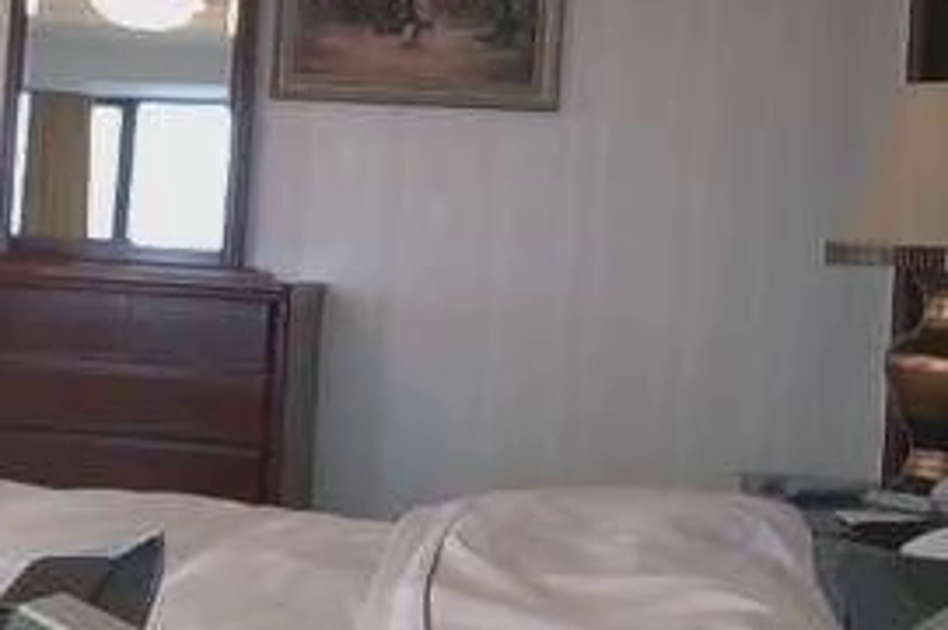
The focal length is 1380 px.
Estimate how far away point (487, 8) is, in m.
3.71
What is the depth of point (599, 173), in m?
3.68
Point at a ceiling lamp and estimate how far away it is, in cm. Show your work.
Location: (152, 8)
Opposite edges: (92, 5), (204, 5)
Size in pixels = 204 − 92 = 112 px
Physical size ≈ 31.2 cm
Distance from the camera = focal length × physical size / size in pixels = 1380 × 31.2 / 112 = 384.4 cm
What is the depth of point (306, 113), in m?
3.75
